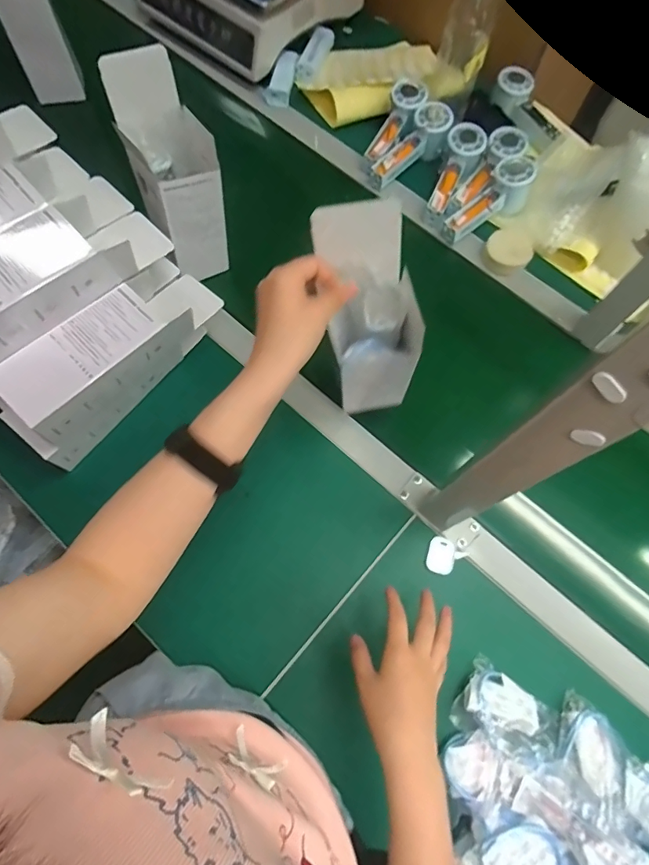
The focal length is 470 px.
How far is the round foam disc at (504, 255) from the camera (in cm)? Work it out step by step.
Endpoints: (481, 251), (534, 251)
True size ≈ 7.7 cm
Size in pixels = 534 - 481 = 53 px
Depth = focal length * true size / size in pixels = 470 * 7.7 / 53 = 68.3 cm
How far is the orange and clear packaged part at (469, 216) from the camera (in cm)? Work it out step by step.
Endpoints: (441, 238), (503, 192)
True size ≈ 11.3 cm
Size in pixels = sqrt((503 - 441)^2 + (238 - 192)^2) = 77 px
Depth = focal length * true size / size in pixels = 470 * 11.3 / 77 = 69.0 cm
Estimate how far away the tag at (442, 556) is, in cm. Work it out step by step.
Endpoints: (439, 536), (439, 575)
True size ≈ 4.5 cm
Size in pixels = 575 - 536 = 39 px
Depth = focal length * true size / size in pixels = 470 * 4.5 / 39 = 54.2 cm
